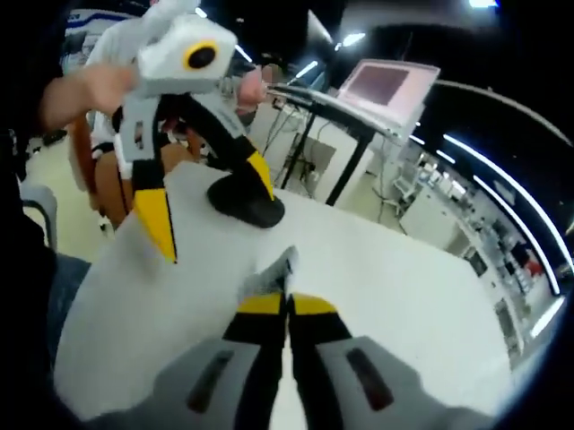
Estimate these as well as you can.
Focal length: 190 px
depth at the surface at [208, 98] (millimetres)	135
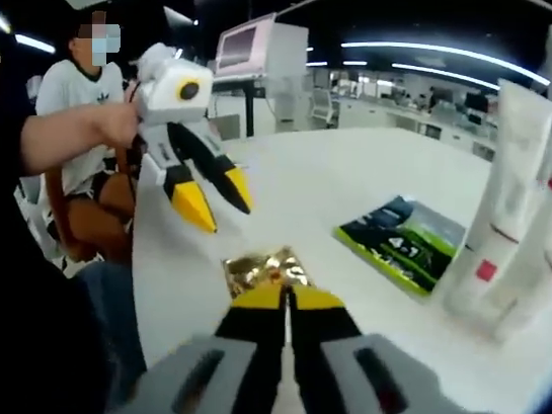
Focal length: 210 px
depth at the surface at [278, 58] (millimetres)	3535
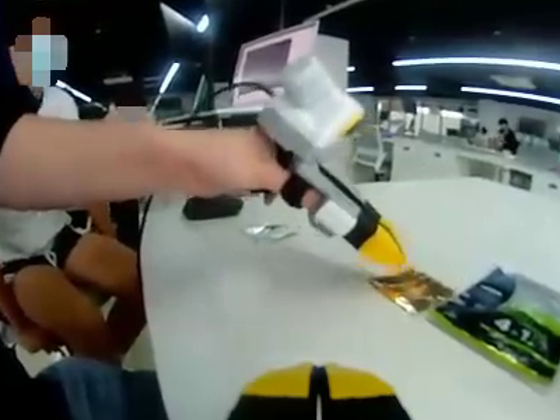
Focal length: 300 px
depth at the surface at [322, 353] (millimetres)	179
